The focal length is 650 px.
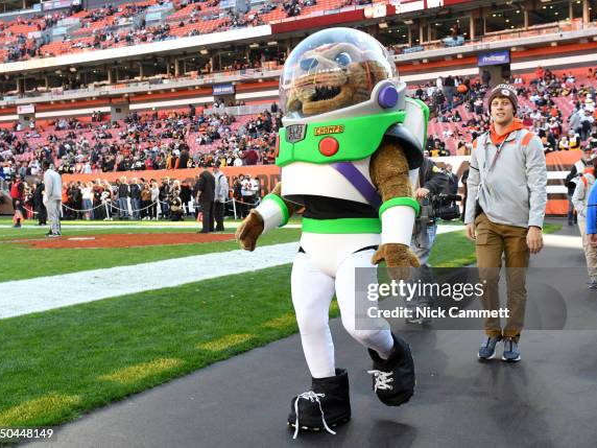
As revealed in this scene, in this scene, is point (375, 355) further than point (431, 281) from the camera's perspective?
No

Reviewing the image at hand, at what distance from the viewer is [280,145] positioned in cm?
347

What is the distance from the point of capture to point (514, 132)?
14.7ft

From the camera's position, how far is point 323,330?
328 centimetres

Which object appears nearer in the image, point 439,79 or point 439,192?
point 439,192

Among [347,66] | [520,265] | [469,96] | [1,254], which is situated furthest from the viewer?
[469,96]

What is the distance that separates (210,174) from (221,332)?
1018 centimetres

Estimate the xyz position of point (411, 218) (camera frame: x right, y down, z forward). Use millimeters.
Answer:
(534, -25, 3065)

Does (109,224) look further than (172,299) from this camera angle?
Yes

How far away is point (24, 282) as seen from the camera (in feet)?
27.0

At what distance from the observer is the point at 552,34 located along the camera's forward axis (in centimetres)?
3812

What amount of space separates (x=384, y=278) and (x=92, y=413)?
9.56ft

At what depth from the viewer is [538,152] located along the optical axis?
4370mm

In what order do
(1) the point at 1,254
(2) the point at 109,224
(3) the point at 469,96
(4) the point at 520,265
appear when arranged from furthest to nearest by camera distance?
1. (3) the point at 469,96
2. (2) the point at 109,224
3. (1) the point at 1,254
4. (4) the point at 520,265

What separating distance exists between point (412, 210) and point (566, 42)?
131 feet

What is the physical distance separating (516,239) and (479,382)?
105cm

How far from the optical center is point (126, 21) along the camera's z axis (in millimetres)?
60412

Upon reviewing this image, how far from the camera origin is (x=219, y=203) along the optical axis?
54.7 feet

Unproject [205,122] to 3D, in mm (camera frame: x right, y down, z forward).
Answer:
(-6424, -6963, 44677)

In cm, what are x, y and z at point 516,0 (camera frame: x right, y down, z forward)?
(1370, -1406, 4093)

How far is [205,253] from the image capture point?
36.7 ft

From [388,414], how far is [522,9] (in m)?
44.0

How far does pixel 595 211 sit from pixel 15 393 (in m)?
4.90
